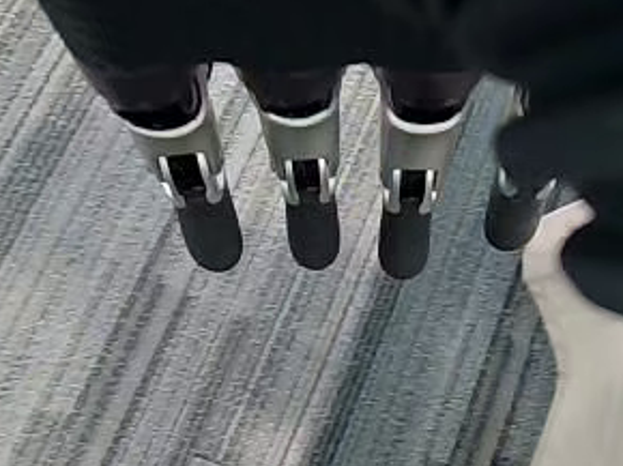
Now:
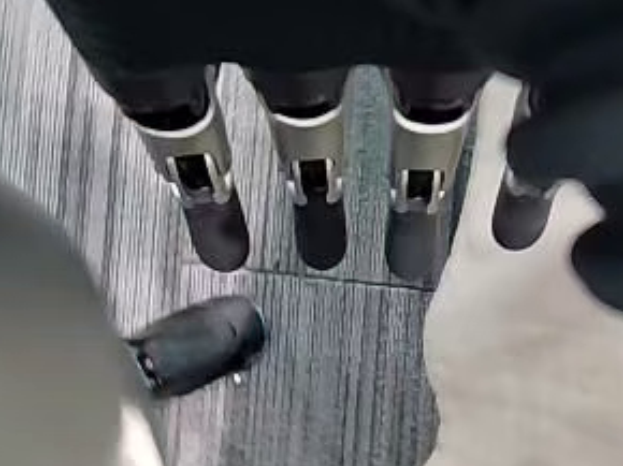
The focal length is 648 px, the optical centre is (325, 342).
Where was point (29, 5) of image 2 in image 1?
[124, 163]
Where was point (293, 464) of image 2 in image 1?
out of view
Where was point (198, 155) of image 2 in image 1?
on the gripper
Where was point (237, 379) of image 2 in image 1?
out of view
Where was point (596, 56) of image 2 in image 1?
on the gripper
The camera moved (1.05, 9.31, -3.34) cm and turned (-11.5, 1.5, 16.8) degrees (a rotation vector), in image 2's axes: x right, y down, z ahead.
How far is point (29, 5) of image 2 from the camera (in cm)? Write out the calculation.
Same point in image 1: (124, 163)
Lens distortion: small
Without the rotation = (124, 163) rotated by (11.5, -1.5, -16.8) degrees = (24, 89)
Disparity in y = 89 - 5 = 84 px
Pixels from centre = 89 - 342 = -253 px
Depth = (focal length * move down - pixels from centre * move ahead) / disparity = (648 * 9.31 - (-253) * (-3.34)) / 84 = (6032.88 - 845.02) / 84 = 5187.86 / 84 = 61.8 cm
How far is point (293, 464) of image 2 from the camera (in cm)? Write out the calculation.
Same point in image 1: out of view, so can't triangulate
Depth by eye ≈ 61.4 cm
